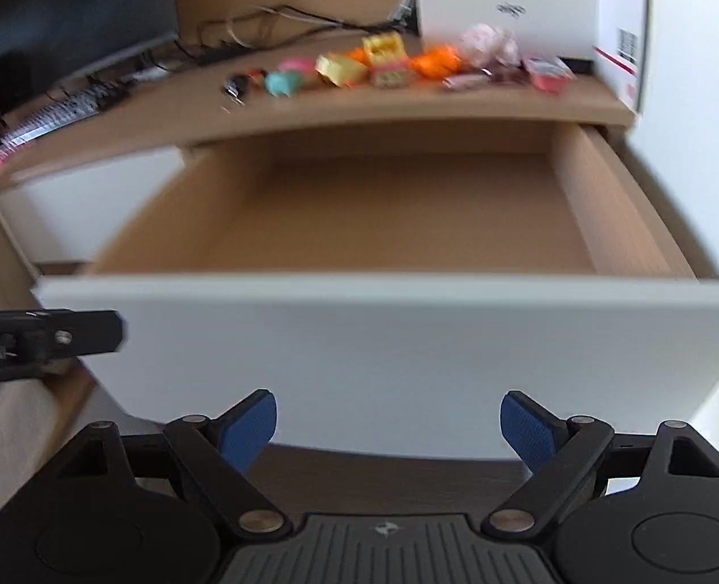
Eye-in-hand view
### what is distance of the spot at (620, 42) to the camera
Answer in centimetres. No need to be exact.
about 30 cm

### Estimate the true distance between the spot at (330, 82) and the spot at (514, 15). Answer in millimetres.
about 223 mm

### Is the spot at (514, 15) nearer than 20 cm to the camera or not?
nope

